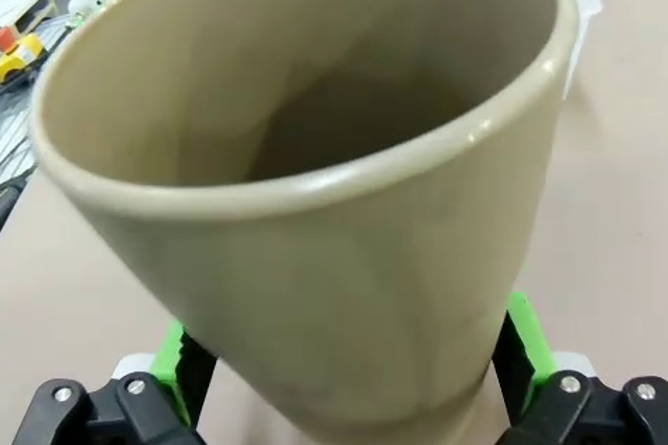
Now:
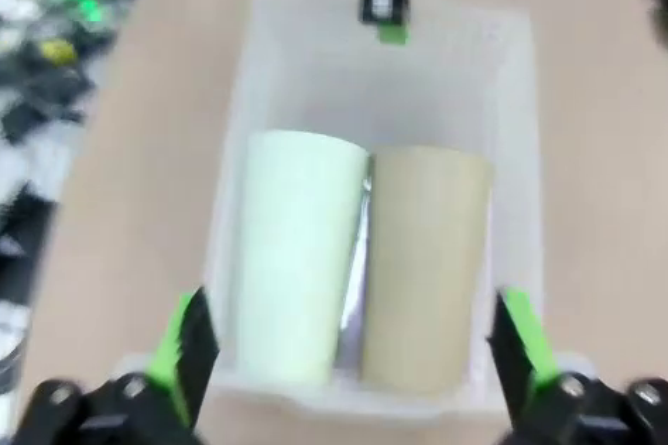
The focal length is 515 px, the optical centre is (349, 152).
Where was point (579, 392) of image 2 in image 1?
on the gripper
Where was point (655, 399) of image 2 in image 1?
on the gripper
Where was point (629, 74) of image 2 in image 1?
out of view
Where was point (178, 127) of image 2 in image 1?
hidden
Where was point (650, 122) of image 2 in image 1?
out of view
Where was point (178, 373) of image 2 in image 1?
on the gripper
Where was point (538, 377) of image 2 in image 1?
on the gripper
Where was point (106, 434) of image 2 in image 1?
on the gripper
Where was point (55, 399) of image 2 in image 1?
on the gripper
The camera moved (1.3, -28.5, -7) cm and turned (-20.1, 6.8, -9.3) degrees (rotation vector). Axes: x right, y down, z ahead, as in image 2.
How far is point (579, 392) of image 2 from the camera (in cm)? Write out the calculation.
Same point in image 1: it moves with the camera, so can't triangulate
Depth by eye ≈ 8.9 cm
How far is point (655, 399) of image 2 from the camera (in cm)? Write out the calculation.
Same point in image 1: it moves with the camera, so can't triangulate
Depth by eye ≈ 8.0 cm
